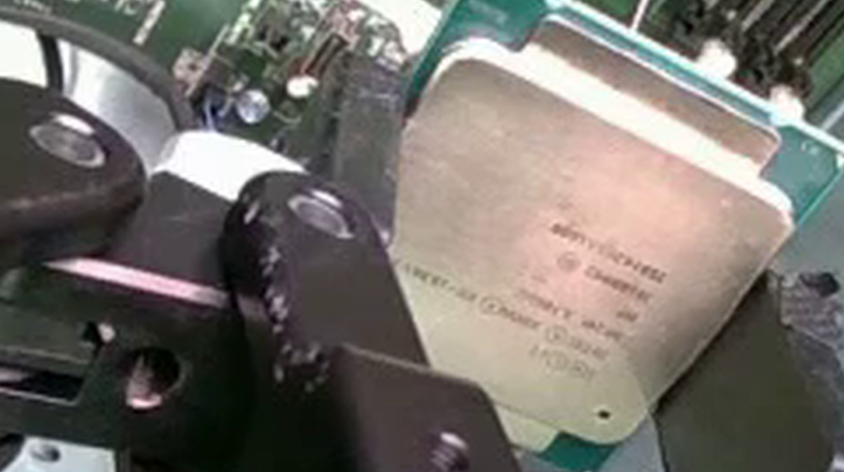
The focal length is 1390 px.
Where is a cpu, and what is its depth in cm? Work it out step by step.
Location: (607, 236)
Edges: (404, 130), (726, 320)
Size in pixels = √((726 - 404)² + (320 - 130)²) = 374 px
Actual size ≈ 4.1 cm
Depth = focal length · actual size / size in pixels = 1390 · 4.1 / 374 = 15.2 cm
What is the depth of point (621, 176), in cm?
14.1
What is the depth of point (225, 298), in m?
0.110
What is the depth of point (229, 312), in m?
0.110
